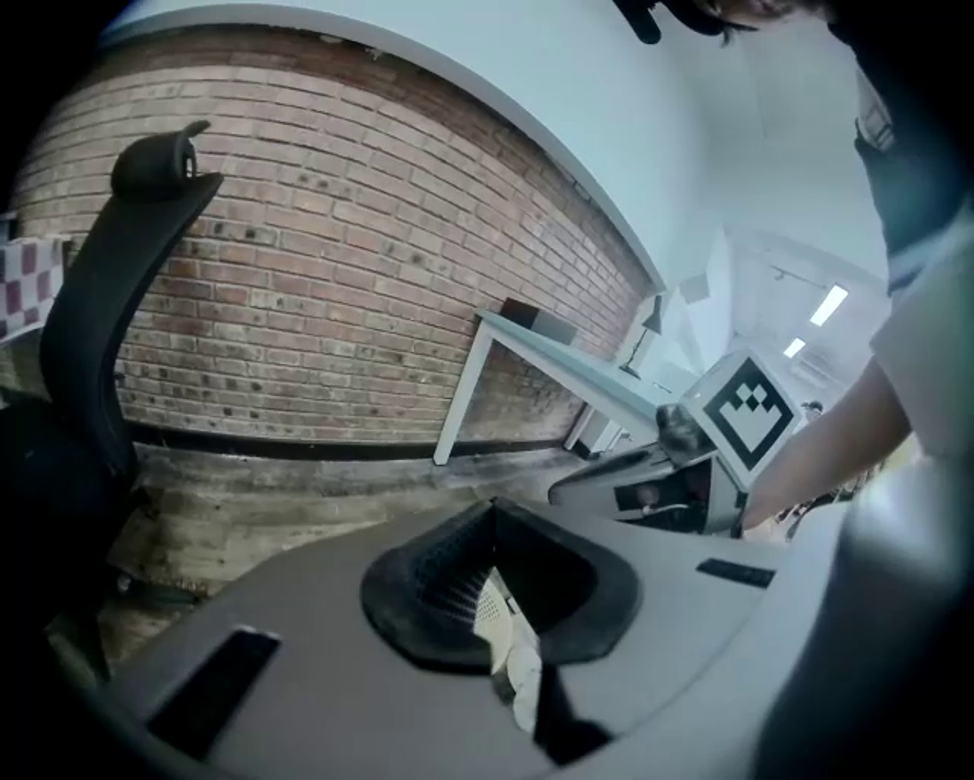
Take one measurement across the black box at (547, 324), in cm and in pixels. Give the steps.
Physical size ≈ 30.5 cm
Endpoints: (503, 304), (572, 336)
Size in the image = √((572 − 503)² + (336 − 304)²) = 76 px
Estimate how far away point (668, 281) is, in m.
1.294
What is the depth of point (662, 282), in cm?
127.4
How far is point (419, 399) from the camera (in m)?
0.940
